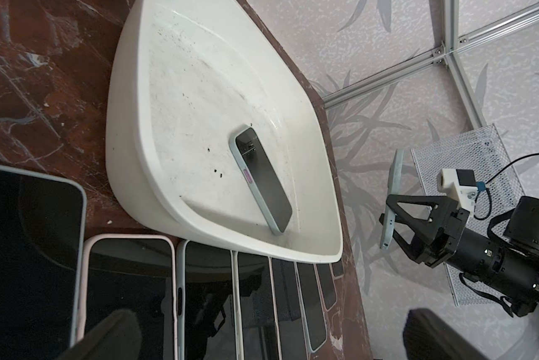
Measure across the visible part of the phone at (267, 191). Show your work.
Physical span ≈ 14.9 cm
Opposite edges: (238, 132), (286, 227)
Span in the image = √((286 - 238)² + (227 - 132)²) = 106 px
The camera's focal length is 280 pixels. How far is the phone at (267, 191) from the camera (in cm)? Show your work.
Depth = focal length · physical span / span in the image = 280 · 14.9 / 106 = 39.4 cm
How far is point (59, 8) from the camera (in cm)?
23.1
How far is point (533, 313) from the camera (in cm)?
60.0
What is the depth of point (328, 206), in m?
0.45
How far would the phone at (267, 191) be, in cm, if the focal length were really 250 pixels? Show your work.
Depth = focal length · physical span / span in the image = 250 · 14.9 / 106 = 35.1 cm
